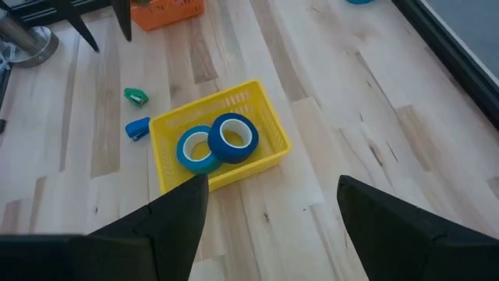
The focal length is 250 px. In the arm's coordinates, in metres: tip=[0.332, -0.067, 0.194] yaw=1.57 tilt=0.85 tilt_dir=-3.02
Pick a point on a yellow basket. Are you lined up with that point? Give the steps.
Yellow basket: at (243, 100)
Spot straight below the gripper: (285, 240)
Offset right in the picture ≈ -0.044 m
Offset up in the picture ≈ 0.175 m
Picture right, in the arm's axes = (cos(yaw), sin(yaw)) = (cos(1.57), sin(1.57)) = (0.001, 1.000)
Picture up, in the arm's axes = (-sin(yaw), cos(yaw)) = (-1.000, 0.001)
Move = offset right × picture right + offset up × picture up = -0.044 × (0.001, 1.000) + 0.175 × (-1.000, 0.001) = (-0.175, -0.044) m
Target = tip + move = (0.332, -0.067) + (-0.175, -0.044) = (0.157, -0.111) m
Distance to move = √((-0.175)² + (-0.044)²) = 0.180 m
Lined up (within 0.02 m)? 0.180 ≥ 0.02, so no
